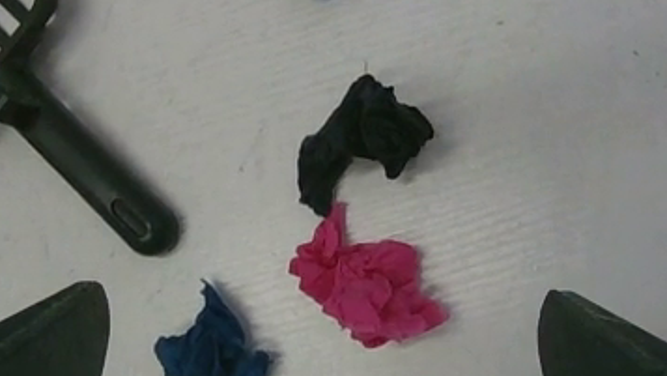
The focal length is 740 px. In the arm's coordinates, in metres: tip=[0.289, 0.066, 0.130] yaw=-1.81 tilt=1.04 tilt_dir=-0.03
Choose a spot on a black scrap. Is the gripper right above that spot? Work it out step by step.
Black scrap: pixel (365, 139)
Where the gripper would land: (442, 306)
Gap right in the picture ≈ -0.024 m
Gap up in the picture ≈ 0.059 m
Picture right, in the arm's axes = (cos(yaw), sin(yaw)) = (cos(-1.81), sin(-1.81)) = (-0.237, -0.972)
Picture up, in the arm's axes = (-sin(yaw), cos(yaw)) = (0.972, -0.237)
Move = gap right × picture right + gap up × picture up = -0.024 × (-0.237, -0.972) + 0.059 × (0.972, -0.237) = (0.063, 0.009) m
Goal = tip + move = (0.289, 0.066) + (0.063, 0.009) = (0.352, 0.075) m
Length of the move = √(0.063² + 0.009²) = 0.064 m
Lined up (within 0.02 m)? 0.064 ≥ 0.02, so no
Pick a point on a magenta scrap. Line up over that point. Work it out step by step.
Magenta scrap: pixel (367, 287)
Where the gripper would land: (442, 306)
Gap right in the picture ≈ -0.023 m
Gap up in the picture ≈ 0.007 m
Picture right, in the arm's axes = (cos(yaw), sin(yaw)) = (cos(-1.81), sin(-1.81)) = (-0.237, -0.972)
Picture up, in the arm's axes = (-sin(yaw), cos(yaw)) = (0.972, -0.237)
Move = gap right × picture right + gap up × picture up = -0.023 × (-0.237, -0.972) + 0.007 × (0.972, -0.237) = (0.012, 0.021) m
Goal = tip + move = (0.289, 0.066) + (0.012, 0.021) = (0.301, 0.087) m
Length of the move = √(0.012² + 0.021²) = 0.024 m
Lined up before moving (within 0.02 m)? 0.024 ≥ 0.02, so no
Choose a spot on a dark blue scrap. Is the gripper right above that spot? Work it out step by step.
Dark blue scrap: pixel (212, 360)
Where the gripper would land: (442, 306)
Gap right in the picture ≈ -0.090 m
Gap up in the picture ≈ -0.021 m
Picture right, in the arm's axes = (cos(yaw), sin(yaw)) = (cos(-1.81), sin(-1.81)) = (-0.237, -0.972)
Picture up, in the arm's axes = (-sin(yaw), cos(yaw)) = (0.972, -0.237)
Move = gap right × picture right + gap up × picture up = -0.090 × (-0.237, -0.972) + (-0.021) × (0.972, -0.237) = (0.001, 0.092) m
Goal = tip + move = (0.289, 0.066) + (0.001, 0.092) = (0.290, 0.158) m
Length of the move = √(0.001² + 0.092²) = 0.092 m
Lined up (within 0.02 m)? 0.092 ≥ 0.02, so no
